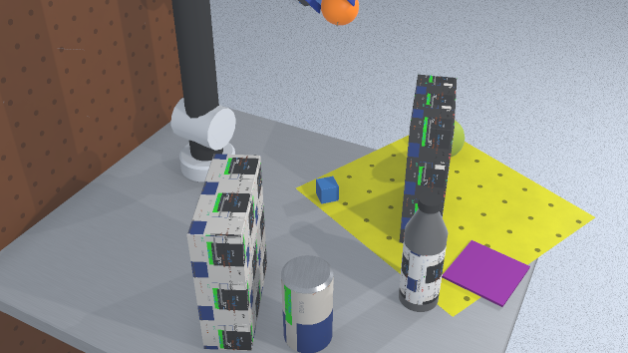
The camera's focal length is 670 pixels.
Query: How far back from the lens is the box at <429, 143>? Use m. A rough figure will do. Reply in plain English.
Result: Roughly 0.9 meters.
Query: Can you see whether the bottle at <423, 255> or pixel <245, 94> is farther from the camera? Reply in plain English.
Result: The more distant is pixel <245, 94>.
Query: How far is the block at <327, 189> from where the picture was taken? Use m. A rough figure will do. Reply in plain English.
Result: Estimated at 1.1 meters.
